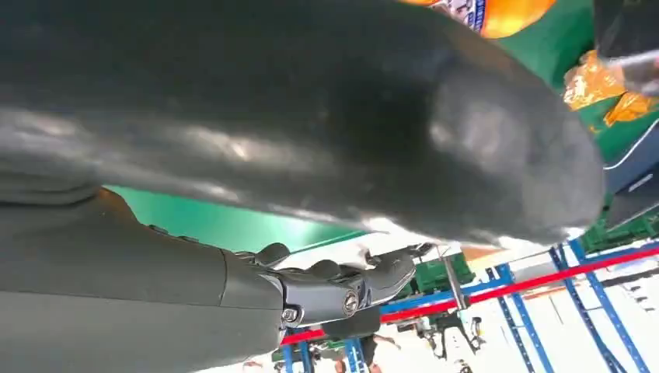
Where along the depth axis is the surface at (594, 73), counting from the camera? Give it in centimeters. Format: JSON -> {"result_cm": 37.5}
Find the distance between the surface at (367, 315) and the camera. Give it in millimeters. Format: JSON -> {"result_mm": 1080}
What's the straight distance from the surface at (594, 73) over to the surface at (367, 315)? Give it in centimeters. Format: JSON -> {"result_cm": 90.5}
